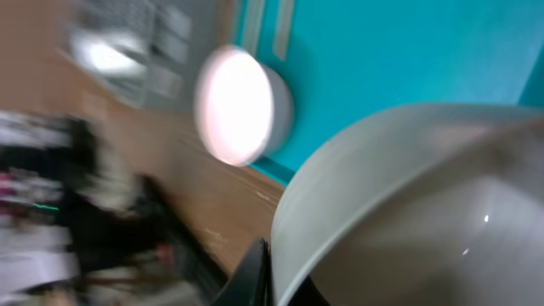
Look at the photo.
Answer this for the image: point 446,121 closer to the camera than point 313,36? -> yes
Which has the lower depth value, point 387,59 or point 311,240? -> point 311,240
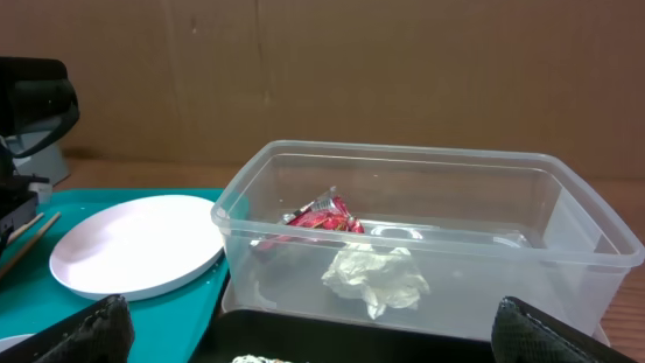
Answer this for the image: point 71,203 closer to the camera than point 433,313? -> no
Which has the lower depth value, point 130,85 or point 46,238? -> point 46,238
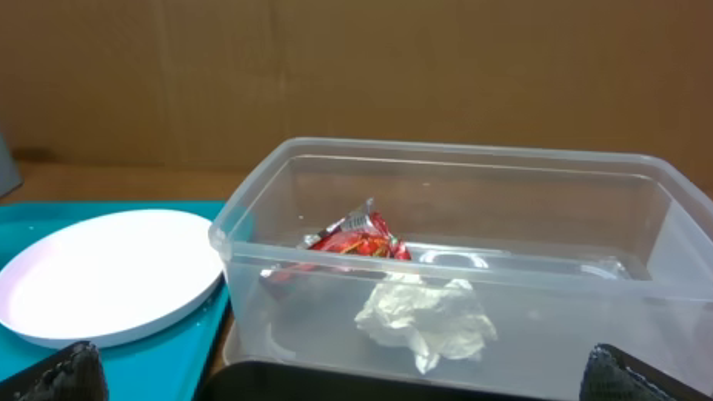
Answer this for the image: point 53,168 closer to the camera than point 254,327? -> no
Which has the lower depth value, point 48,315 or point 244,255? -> point 244,255
